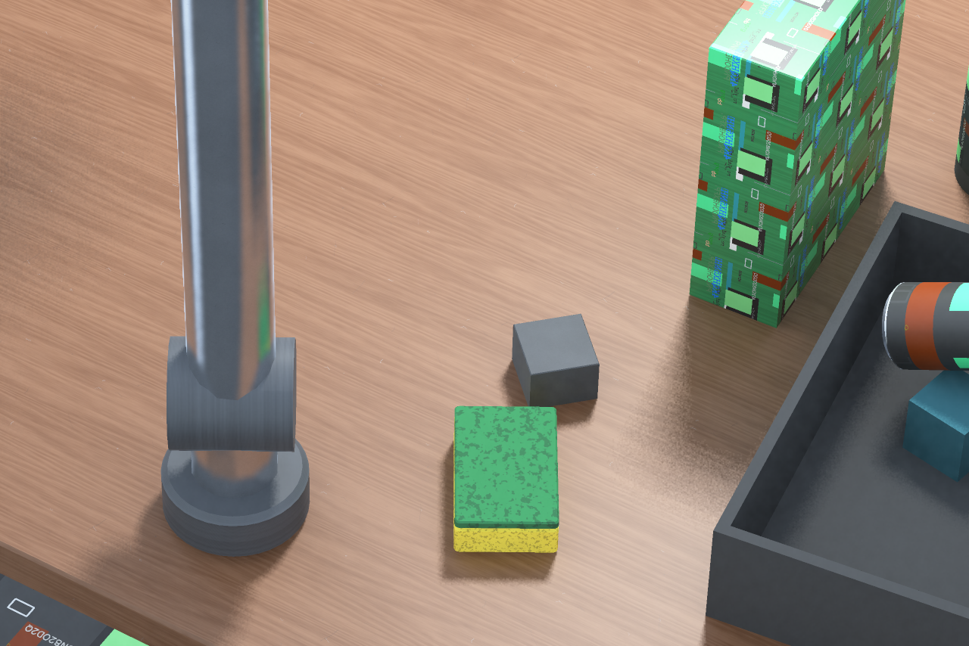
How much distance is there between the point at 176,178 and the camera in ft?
8.552

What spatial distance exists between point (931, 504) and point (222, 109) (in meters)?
0.534

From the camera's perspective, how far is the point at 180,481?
7.794 feet

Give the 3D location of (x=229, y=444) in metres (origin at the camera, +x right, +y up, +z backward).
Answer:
(-0.147, -0.070, -2.325)

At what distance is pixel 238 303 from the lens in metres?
2.256

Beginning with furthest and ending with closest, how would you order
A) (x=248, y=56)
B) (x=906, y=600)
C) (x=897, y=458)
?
(x=897, y=458), (x=906, y=600), (x=248, y=56)

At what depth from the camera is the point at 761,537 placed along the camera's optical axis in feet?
7.549

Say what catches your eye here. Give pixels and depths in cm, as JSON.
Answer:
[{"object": "sponge", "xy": [506, 479], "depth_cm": 239.1}, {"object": "box", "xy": [789, 144], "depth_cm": 241.2}]

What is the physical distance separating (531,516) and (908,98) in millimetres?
473

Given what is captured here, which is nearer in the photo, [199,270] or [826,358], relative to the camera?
[199,270]

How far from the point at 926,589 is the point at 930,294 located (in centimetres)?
17.9

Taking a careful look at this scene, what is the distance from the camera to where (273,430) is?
2.315 meters

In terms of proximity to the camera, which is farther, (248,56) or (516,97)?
(516,97)

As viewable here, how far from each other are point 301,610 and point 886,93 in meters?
0.519

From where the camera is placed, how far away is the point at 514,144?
8.647ft

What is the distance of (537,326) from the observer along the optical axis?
8.122 feet

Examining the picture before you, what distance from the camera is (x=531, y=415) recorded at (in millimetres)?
2428

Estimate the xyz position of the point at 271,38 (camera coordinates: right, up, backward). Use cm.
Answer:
(-14.3, 19.0, -270.3)
